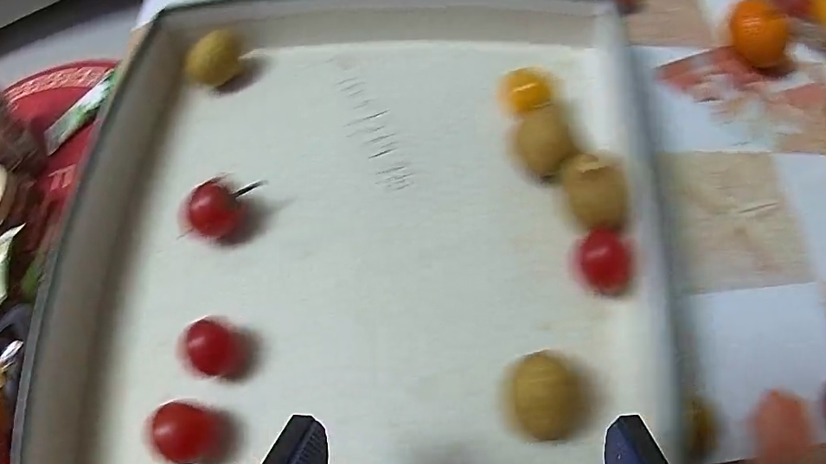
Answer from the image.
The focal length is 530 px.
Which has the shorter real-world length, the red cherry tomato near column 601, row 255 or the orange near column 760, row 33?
The red cherry tomato.
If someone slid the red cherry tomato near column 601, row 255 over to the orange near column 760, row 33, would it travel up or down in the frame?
Up.
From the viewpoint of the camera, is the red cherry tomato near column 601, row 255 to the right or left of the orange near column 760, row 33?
Left.
